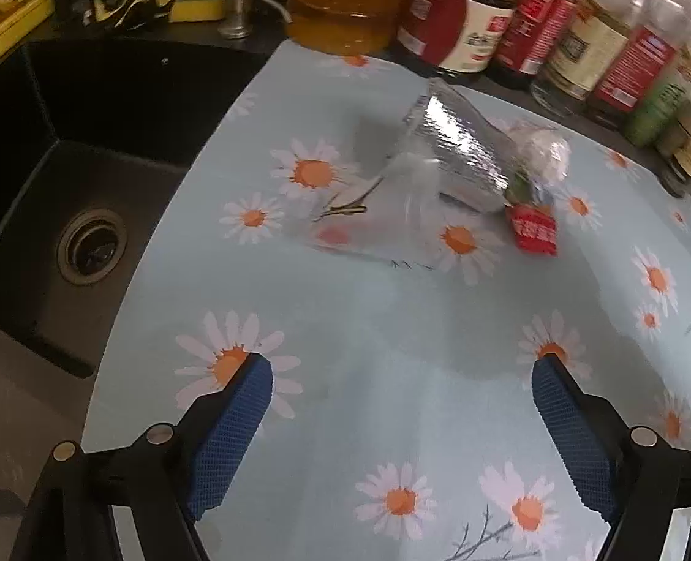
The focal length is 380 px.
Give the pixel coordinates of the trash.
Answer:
[464, 155]

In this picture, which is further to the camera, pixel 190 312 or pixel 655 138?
pixel 655 138

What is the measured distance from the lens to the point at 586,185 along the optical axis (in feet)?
0.956

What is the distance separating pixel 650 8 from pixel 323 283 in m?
0.413

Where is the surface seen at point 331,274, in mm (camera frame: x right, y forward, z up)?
(-8, 214, 4)

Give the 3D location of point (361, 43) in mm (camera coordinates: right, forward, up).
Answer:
(7, 312, 226)

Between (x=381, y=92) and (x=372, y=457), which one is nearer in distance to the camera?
(x=372, y=457)

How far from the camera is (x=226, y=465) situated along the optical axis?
8.5 cm

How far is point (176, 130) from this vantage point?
401 mm

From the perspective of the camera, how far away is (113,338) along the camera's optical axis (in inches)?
6.94

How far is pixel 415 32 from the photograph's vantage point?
28.9cm

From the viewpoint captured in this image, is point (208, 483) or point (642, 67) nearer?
point (208, 483)

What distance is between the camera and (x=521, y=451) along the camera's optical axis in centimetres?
18.1

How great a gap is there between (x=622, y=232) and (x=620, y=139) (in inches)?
6.87

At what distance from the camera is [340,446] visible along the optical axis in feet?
0.570

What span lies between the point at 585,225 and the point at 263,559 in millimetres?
327

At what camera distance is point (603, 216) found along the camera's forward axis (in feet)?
0.908

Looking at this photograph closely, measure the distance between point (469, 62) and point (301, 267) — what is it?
0.254 metres
